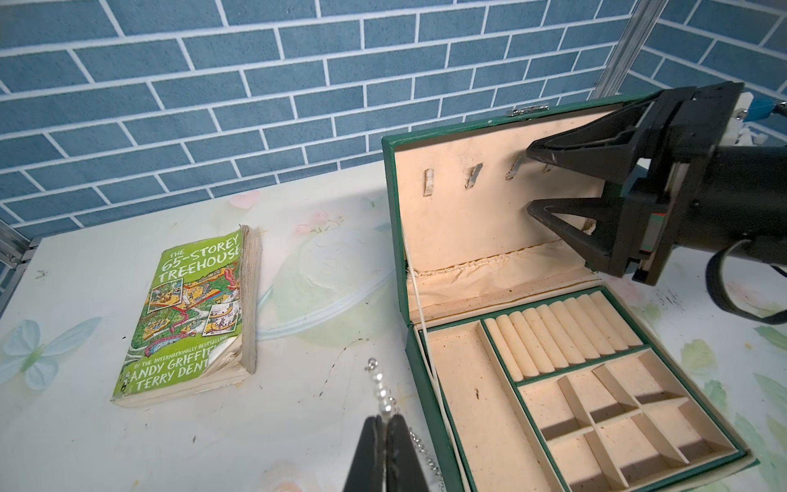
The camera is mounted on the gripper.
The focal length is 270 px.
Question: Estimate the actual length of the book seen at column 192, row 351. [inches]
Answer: 7.7 inches

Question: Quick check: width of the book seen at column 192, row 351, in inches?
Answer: 5.3 inches

